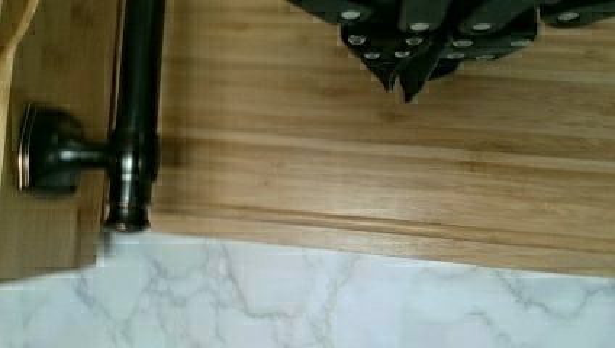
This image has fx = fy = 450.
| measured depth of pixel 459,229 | 30.4 centimetres |
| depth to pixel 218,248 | 33.7 centimetres |
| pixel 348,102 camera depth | 31.7 centimetres |
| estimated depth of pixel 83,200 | 29.5 centimetres |
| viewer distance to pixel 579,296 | 30.5 centimetres |
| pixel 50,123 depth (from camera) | 24.8 centimetres |
